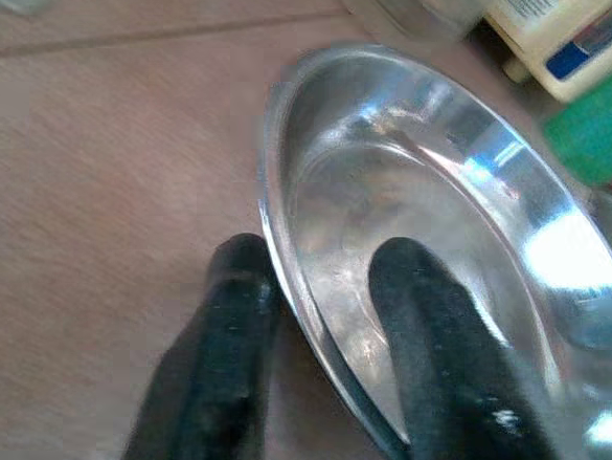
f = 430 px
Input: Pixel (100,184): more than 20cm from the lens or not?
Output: nope
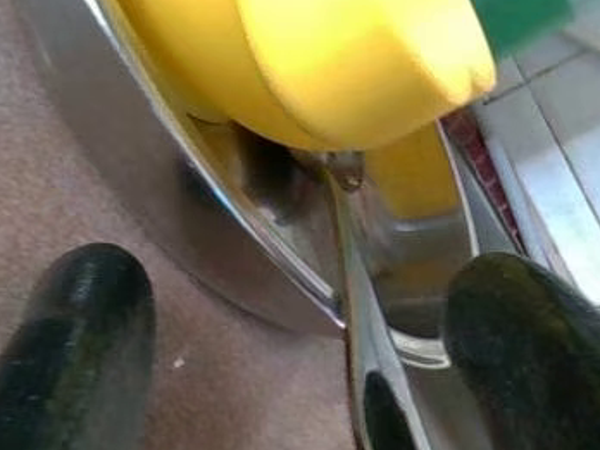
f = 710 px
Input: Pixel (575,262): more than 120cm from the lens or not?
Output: nope
